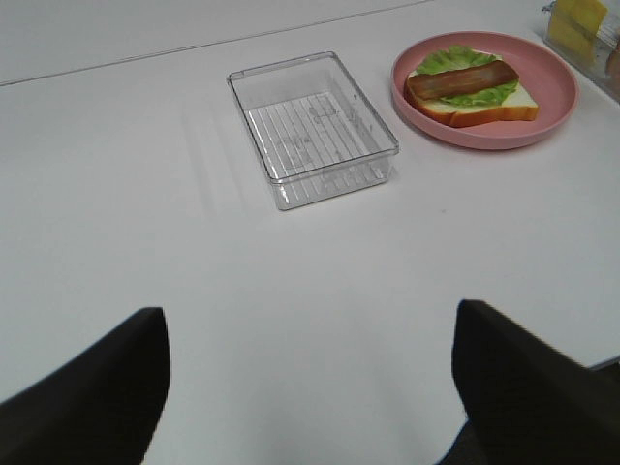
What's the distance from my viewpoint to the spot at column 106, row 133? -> Roughly 564 millimetres.
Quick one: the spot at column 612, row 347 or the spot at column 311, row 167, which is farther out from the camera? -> The spot at column 311, row 167.
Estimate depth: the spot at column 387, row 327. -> Roughly 388 millimetres.
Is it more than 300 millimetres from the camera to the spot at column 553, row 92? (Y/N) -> Y.
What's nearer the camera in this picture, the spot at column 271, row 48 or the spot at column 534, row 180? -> The spot at column 534, row 180.
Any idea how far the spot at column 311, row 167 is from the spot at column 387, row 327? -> Roughly 201 millimetres.
